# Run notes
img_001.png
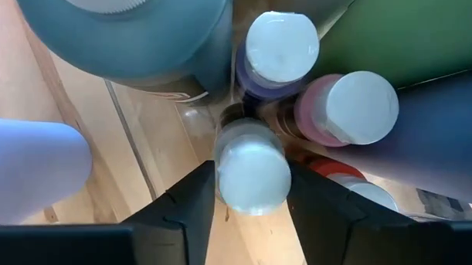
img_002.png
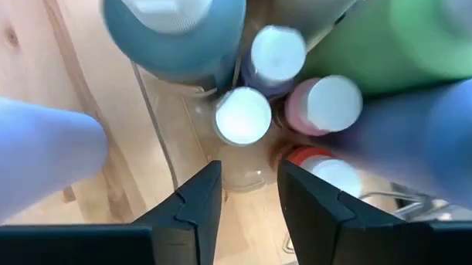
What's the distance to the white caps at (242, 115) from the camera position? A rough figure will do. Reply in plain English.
Looks like 0.12 m.
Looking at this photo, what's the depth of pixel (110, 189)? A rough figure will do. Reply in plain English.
Estimated at 0.22 m.
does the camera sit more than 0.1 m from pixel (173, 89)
Yes
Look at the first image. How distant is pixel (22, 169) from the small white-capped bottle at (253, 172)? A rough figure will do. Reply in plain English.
Approximately 0.12 m.
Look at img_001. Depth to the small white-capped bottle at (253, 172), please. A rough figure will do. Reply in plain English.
0.09 m or so.
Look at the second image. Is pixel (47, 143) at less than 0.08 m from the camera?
No
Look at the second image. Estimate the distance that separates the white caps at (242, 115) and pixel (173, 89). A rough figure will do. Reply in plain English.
Roughly 0.12 m in a straight line.
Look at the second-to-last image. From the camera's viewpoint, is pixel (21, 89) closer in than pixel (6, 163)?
No
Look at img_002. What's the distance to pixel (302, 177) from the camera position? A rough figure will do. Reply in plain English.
Its depth is about 0.09 m.
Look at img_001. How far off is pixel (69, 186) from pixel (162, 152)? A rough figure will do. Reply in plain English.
Straight line: 0.07 m.
